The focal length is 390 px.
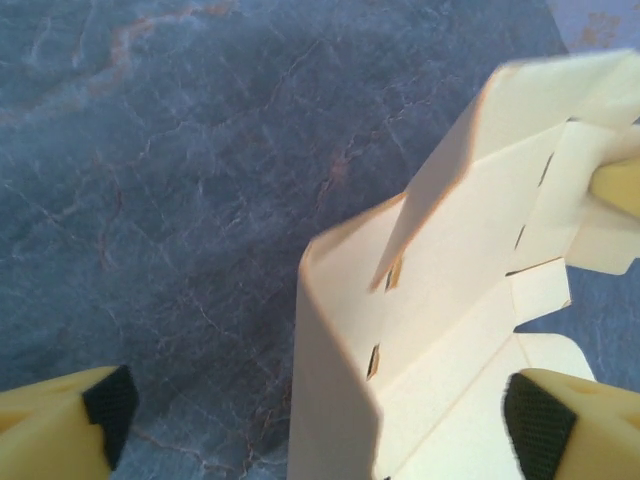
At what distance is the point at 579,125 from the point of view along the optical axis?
205mm

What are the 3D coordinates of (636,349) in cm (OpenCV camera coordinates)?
(33.5, 11.3, 40.6)

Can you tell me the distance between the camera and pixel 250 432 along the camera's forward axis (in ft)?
0.48

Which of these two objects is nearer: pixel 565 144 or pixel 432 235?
pixel 432 235

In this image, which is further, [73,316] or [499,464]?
[499,464]

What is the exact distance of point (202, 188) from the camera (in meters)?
0.16

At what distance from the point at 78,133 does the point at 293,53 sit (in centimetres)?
12.6

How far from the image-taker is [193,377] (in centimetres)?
14.0

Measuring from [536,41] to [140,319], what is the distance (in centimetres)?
57.6

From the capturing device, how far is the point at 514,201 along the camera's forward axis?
0.21 meters

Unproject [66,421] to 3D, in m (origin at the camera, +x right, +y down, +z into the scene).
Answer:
(-0.045, 0.032, 0.070)

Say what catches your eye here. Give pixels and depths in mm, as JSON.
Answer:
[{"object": "paper box", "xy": [450, 301], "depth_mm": 195}]

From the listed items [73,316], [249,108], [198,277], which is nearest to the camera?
[73,316]

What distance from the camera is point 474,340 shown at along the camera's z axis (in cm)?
22.7

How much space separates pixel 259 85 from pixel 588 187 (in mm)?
203

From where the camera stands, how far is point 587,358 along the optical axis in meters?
0.33

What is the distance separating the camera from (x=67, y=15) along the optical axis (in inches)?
5.85

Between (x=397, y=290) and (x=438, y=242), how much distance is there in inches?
1.16
